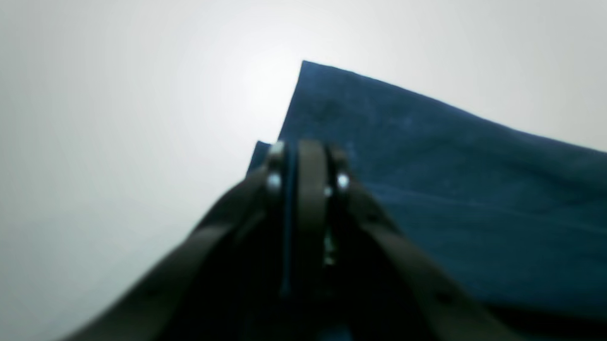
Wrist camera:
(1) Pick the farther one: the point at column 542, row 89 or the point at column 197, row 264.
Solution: the point at column 542, row 89
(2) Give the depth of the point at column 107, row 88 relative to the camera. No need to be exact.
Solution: 169 mm
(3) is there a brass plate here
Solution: nope
